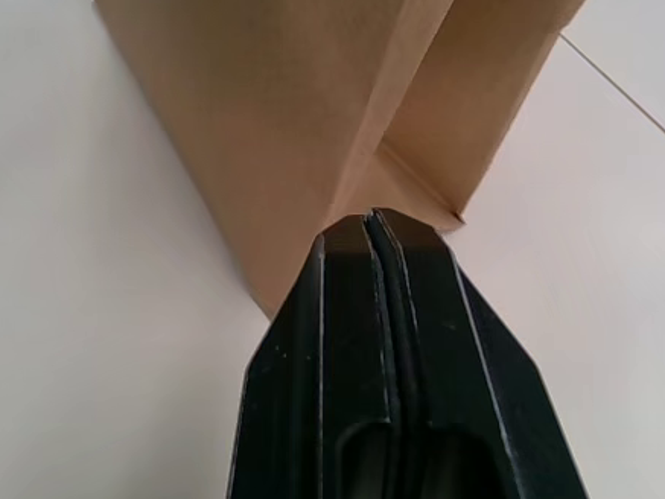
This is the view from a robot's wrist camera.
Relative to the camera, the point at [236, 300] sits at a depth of 7.8 inches.
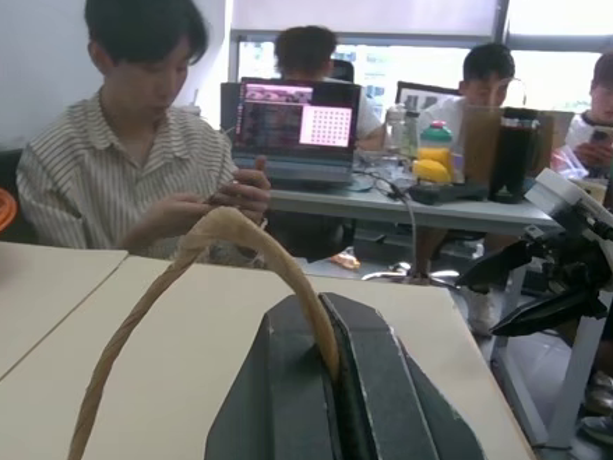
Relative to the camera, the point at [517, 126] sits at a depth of 51.7 inches.
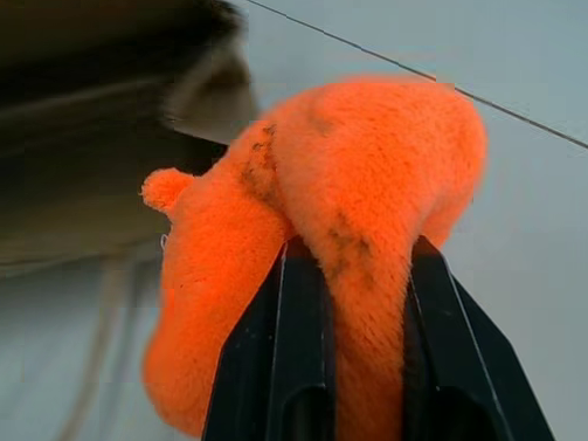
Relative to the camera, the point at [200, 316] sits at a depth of 3.8 inches.
